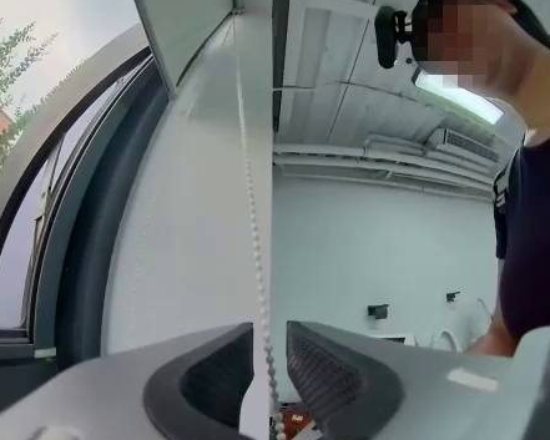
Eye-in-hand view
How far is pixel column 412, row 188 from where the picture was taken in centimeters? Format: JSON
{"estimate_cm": 222.1}
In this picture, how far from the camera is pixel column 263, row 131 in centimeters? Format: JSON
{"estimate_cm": 30.6}
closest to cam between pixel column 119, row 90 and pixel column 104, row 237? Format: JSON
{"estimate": "pixel column 104, row 237"}
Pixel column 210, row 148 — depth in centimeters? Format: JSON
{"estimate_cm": 28.9}
